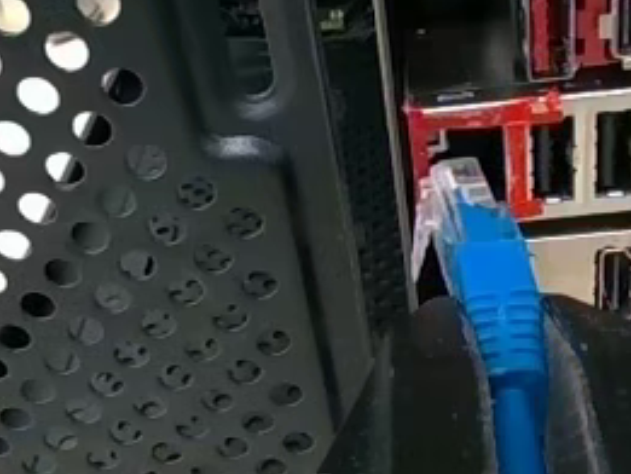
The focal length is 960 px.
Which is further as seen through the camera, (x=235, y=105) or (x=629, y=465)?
(x=235, y=105)

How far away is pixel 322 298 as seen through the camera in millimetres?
143

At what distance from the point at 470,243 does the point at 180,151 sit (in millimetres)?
43

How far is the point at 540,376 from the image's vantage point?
0.081 m

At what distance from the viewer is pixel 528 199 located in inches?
5.33

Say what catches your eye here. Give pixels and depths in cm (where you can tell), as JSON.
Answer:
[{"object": "port", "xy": [477, 146], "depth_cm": 13.3}, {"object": "blue ethernet cable", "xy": [494, 298]}]

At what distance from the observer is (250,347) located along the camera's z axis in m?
0.147

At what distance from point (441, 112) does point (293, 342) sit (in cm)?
4.3

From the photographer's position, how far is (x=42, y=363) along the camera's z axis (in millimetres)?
149

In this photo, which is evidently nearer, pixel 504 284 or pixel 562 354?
pixel 562 354

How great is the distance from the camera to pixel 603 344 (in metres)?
0.076

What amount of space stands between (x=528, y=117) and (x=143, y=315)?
63 mm

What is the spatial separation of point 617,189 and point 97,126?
0.239 feet

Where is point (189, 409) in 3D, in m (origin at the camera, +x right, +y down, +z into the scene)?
(-0.020, 0.028, 0.155)

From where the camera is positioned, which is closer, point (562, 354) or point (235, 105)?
point (562, 354)

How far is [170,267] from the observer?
0.456 feet

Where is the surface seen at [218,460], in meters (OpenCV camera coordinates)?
(-0.016, 0.037, 0.162)

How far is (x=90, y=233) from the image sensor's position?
5.37 inches
